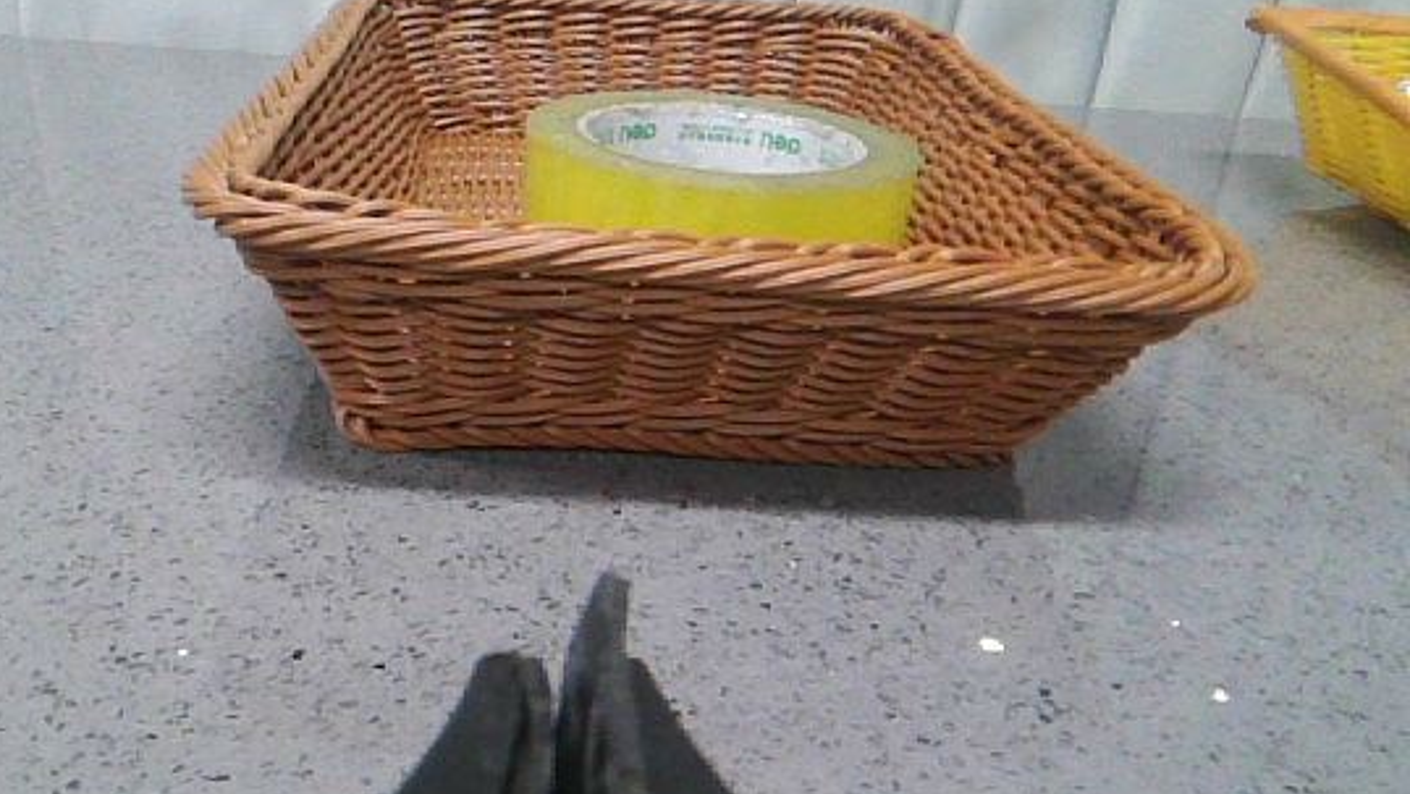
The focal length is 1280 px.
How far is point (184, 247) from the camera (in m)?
0.43
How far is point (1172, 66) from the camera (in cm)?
76.3
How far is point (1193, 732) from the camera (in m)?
0.24
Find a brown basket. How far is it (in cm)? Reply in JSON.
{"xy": [703, 334], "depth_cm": 27.9}
